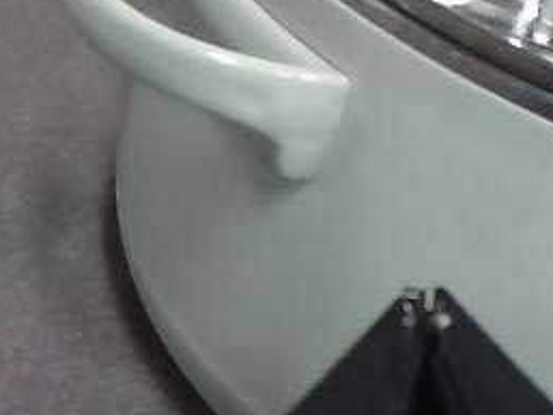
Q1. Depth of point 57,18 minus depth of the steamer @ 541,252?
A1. 0.217 m

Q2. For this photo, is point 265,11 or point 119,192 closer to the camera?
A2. Point 265,11

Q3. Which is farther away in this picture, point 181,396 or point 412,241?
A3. Point 181,396

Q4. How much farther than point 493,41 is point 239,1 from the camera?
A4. 0.033 m

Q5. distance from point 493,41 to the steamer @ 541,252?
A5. 0.041 m

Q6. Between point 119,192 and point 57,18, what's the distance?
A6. 0.139 m

